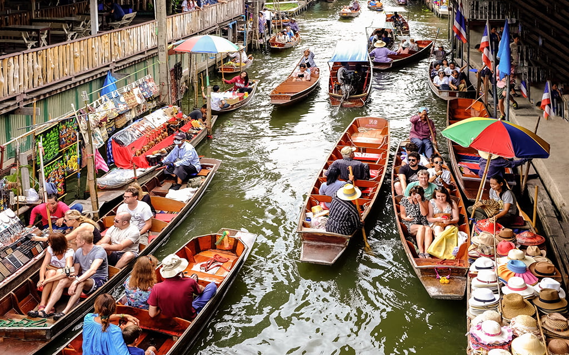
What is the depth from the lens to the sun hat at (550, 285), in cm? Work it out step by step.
Edges: (533, 287), (565, 292)
Actual size across the line of sight ≈ 40.9 cm
Apparent size = √((565 − 533)² + (292 − 287)²) = 32 px
Focal length ≈ 570 px
Distance from the camera = focal length × actual size ÷ apparent size = 570 × 40.9 ÷ 32 = 728.5 cm
